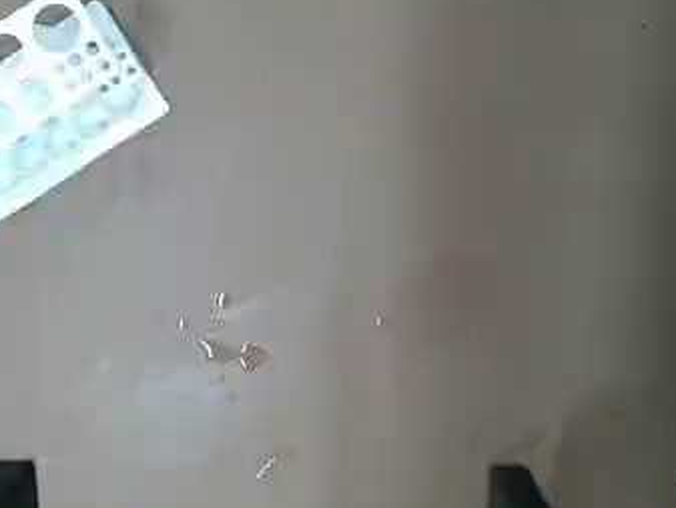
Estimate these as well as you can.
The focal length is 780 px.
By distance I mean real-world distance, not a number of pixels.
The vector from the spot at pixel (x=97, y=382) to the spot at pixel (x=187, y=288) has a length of 11 centimetres.
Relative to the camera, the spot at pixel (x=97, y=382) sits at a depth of 64 centimetres.
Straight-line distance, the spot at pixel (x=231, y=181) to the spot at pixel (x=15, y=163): 17 centimetres.
